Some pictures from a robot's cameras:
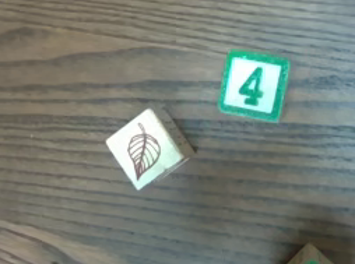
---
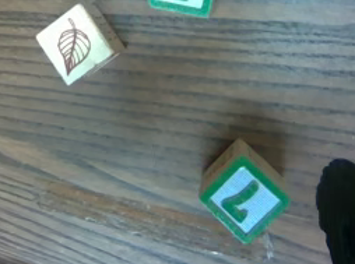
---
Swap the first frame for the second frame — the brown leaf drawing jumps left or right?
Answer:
Left.
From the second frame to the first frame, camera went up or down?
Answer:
Up.
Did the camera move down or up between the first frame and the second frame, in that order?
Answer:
Down.
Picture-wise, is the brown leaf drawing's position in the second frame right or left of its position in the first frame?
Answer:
Left.
